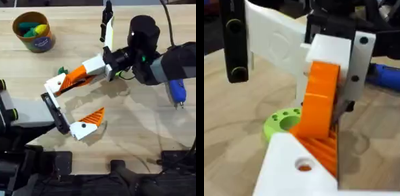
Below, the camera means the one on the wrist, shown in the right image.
> How much distance lies between the holder at column 275, row 124 and pixel column 396, row 105, point to point?
0.235 metres
> If I'm looking through this camera, how far away is pixel column 257, row 60?
0.647 metres
> quick q: pixel column 272, row 68 farther from cam than the holder at column 275, row 124?
yes
> I want to know how far pixel column 394, row 179 is from the camera.
0.326 metres
